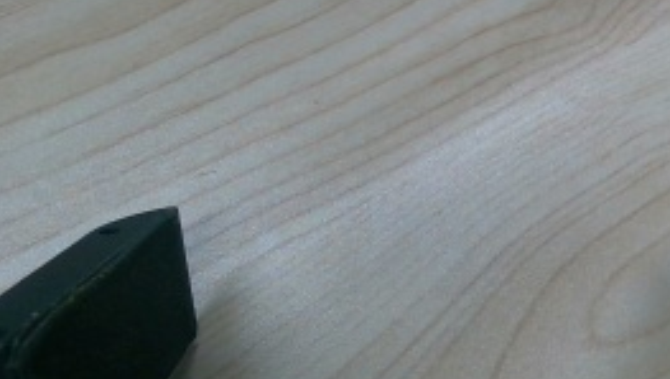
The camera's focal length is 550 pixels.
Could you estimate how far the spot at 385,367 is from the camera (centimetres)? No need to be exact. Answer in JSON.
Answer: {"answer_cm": 11}
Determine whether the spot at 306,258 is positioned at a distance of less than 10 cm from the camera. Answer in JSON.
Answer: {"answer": false}
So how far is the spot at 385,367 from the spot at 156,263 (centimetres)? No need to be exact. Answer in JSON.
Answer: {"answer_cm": 5}
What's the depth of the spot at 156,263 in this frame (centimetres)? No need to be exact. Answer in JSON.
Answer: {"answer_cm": 8}
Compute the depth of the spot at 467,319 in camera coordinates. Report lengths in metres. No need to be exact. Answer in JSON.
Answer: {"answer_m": 0.11}
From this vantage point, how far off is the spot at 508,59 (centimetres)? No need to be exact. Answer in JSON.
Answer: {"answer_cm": 14}
